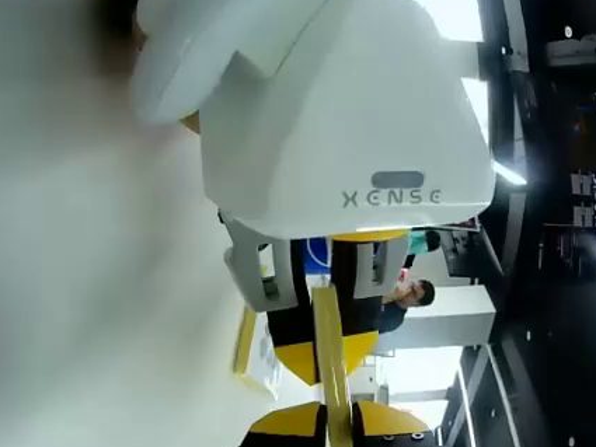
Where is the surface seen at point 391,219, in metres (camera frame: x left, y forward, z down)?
(-0.019, 0.058, -0.001)

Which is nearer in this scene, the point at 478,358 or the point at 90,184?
the point at 90,184

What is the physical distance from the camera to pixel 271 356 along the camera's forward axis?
0.240m

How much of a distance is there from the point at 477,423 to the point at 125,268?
5175 millimetres

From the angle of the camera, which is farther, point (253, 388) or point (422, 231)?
point (422, 231)

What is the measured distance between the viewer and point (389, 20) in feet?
0.159

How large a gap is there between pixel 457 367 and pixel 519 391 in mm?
1703

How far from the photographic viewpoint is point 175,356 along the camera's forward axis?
145 mm

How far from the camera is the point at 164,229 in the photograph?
154mm

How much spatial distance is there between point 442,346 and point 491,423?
1482mm

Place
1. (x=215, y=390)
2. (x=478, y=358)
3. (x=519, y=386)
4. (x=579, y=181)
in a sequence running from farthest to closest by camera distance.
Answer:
(x=478, y=358)
(x=519, y=386)
(x=579, y=181)
(x=215, y=390)

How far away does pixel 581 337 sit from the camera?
1.547 meters

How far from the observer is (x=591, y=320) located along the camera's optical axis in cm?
146.1

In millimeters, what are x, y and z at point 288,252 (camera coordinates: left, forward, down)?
(4, 121, 12)

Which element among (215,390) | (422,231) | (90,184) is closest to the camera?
(90,184)

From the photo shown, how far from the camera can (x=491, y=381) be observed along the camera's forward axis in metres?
3.141

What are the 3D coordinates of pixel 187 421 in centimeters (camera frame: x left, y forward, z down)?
(7.0, 13.7, 11.1)

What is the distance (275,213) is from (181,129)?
0.488ft

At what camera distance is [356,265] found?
0.418ft

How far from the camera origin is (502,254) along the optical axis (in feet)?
11.261

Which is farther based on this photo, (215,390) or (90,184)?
(215,390)

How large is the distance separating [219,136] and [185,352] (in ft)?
0.461

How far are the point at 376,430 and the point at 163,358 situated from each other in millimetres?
116
